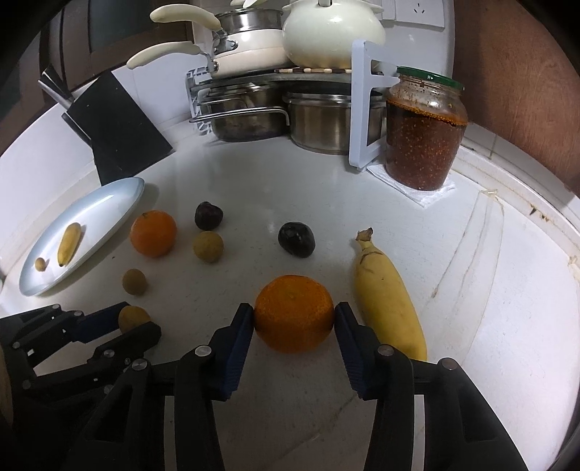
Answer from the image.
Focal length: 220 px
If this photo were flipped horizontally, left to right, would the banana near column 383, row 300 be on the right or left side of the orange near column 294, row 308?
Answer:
Left
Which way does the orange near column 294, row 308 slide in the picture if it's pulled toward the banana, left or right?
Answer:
Right
